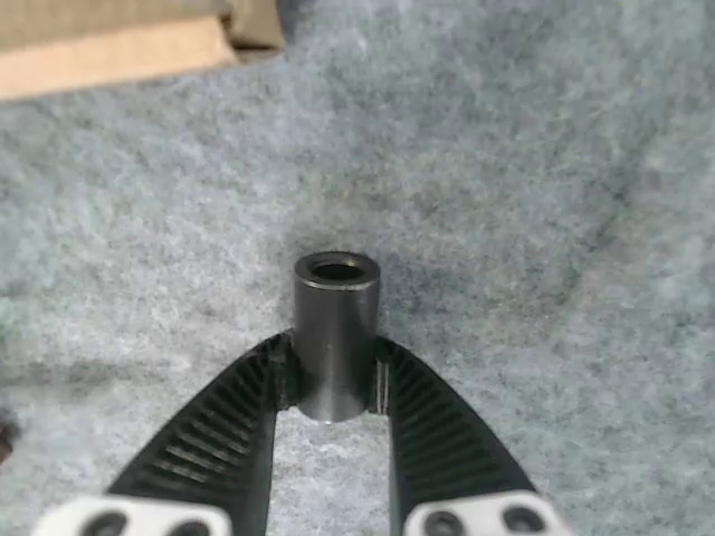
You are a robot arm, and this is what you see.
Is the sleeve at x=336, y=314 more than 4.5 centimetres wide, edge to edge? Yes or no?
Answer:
No
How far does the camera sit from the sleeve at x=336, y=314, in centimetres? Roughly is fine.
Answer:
Maybe 10 centimetres.
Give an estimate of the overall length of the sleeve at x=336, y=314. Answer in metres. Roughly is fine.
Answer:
Around 0.04 metres long.
